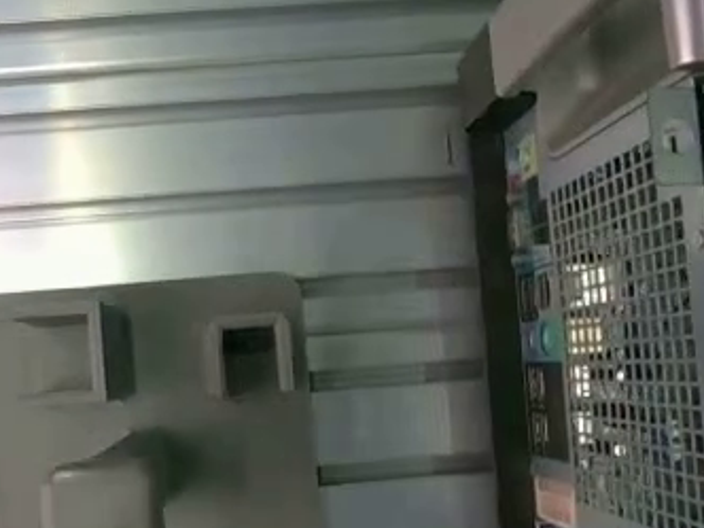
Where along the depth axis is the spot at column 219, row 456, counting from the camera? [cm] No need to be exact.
34
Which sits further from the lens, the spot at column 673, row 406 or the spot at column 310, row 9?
spot at column 310, row 9
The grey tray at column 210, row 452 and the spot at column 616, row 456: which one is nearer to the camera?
spot at column 616, row 456
